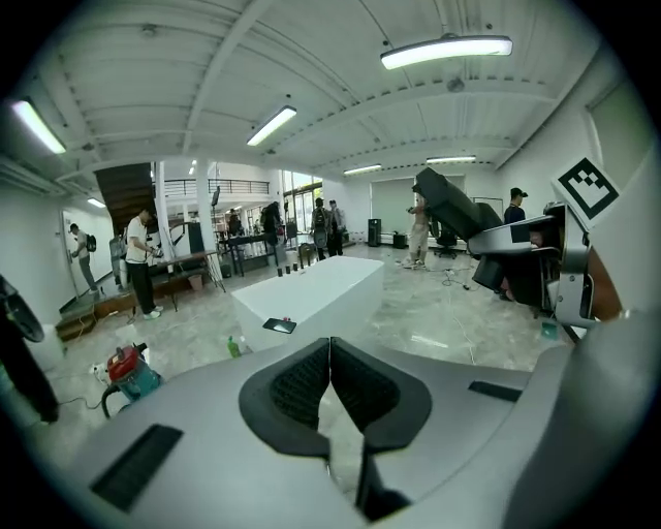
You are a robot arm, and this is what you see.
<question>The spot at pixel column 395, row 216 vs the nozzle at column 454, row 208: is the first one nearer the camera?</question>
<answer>no</answer>
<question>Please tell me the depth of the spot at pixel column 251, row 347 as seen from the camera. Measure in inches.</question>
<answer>49.4 inches or so.</answer>
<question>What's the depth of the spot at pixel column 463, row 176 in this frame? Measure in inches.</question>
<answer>137.6 inches or so.</answer>
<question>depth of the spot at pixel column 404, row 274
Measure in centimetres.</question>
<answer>Approximately 282.2 centimetres.</answer>
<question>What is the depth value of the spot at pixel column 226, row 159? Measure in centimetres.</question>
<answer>262.4 centimetres, roughly.</answer>
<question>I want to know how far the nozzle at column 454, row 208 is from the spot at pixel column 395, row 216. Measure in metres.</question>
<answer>It comes to 5.686 metres.</answer>
